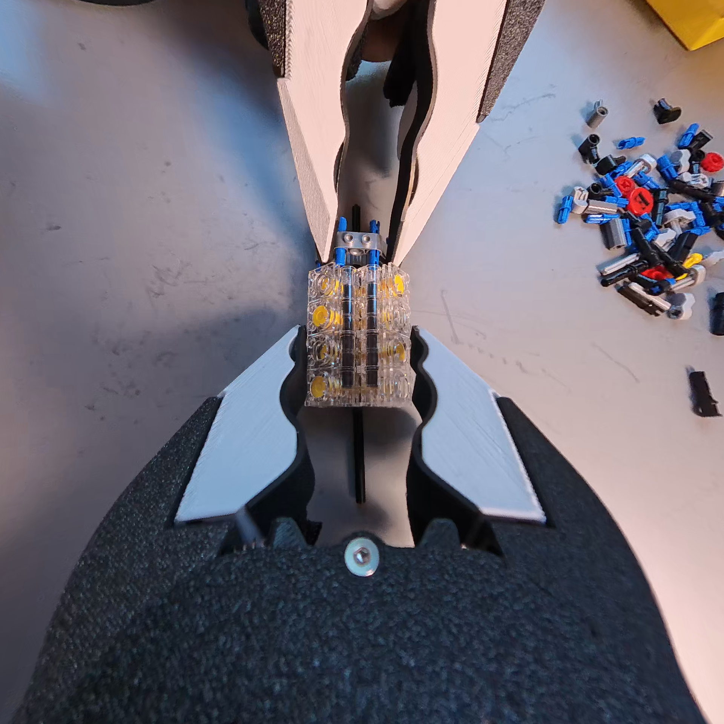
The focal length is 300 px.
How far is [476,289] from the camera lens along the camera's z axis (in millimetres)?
168

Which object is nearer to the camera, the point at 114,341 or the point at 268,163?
the point at 114,341

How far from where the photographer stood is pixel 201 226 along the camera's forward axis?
0.167m

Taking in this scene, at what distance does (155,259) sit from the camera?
162 millimetres

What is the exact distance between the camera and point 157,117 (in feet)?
0.584

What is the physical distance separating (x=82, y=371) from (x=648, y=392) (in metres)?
0.289

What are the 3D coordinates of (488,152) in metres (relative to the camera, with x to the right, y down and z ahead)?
(0.077, -0.128, 0.185)

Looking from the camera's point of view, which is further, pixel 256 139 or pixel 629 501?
pixel 256 139

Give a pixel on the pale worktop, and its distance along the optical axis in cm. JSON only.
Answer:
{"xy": [157, 235], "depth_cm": 16.4}

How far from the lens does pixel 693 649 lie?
0.454 ft

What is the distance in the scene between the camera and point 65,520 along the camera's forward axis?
136 millimetres

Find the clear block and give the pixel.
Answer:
[357,339]

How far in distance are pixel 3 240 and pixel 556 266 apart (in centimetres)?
29.9

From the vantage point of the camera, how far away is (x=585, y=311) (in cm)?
16.9

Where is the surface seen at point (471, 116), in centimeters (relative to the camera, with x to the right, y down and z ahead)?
(4.1, -9.3, 11.5)

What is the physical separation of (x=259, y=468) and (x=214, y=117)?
0.692 ft

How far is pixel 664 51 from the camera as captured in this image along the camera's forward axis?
0.680ft

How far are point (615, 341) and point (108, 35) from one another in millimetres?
350

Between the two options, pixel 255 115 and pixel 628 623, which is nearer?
pixel 628 623
